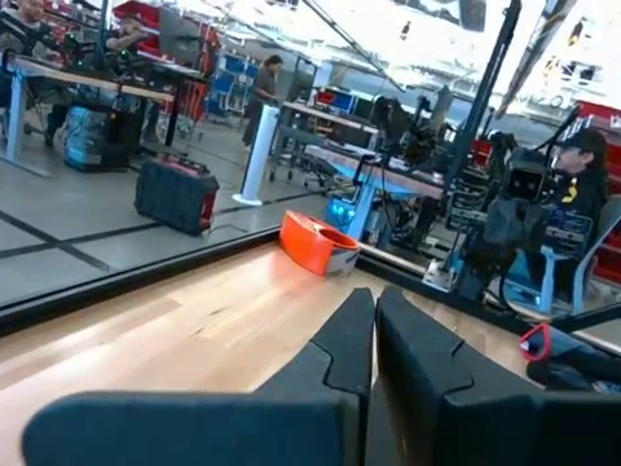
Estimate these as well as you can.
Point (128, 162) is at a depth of 4.016 meters.
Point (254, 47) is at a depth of 4.648 meters.
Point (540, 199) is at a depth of 0.550 meters.
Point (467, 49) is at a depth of 4.107 meters.
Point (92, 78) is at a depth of 3.328 meters.
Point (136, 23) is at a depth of 3.844 meters.
